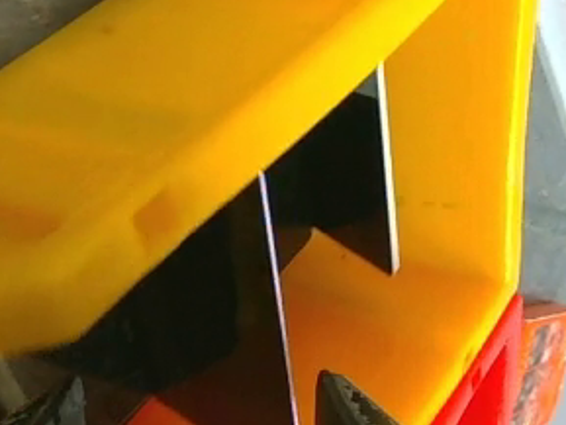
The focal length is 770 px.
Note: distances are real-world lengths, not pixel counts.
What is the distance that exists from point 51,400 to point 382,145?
10.6 cm

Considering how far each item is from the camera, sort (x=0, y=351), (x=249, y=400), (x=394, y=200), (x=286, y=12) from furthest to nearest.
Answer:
1. (x=394, y=200)
2. (x=249, y=400)
3. (x=286, y=12)
4. (x=0, y=351)

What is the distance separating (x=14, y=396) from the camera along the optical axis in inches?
6.56

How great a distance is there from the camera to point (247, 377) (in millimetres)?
170

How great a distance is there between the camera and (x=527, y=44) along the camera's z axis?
18.2 centimetres

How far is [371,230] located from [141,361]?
0.245 ft

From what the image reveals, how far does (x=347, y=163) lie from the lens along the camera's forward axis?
0.678ft

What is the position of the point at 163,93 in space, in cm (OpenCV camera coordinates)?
(-2.0, -2.0, 13.2)

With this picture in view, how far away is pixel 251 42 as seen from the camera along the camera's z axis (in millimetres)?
140

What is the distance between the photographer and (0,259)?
83mm

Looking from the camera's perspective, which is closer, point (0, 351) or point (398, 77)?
point (0, 351)

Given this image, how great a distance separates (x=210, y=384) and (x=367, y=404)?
0.206 ft

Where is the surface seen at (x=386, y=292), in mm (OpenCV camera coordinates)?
(30, 24, 225)

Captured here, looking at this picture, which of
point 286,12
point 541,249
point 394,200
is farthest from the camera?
point 541,249

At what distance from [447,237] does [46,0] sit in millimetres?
124

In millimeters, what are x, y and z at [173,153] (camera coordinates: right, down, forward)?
(-14, -7, 95)

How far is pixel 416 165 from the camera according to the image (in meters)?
0.211

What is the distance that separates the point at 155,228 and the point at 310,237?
0.155 meters

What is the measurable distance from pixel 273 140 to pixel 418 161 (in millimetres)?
108

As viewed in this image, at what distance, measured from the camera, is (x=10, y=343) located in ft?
0.272

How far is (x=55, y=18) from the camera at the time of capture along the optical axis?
0.552 feet

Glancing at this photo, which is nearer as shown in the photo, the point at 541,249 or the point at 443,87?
the point at 443,87

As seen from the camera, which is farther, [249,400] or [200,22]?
[249,400]
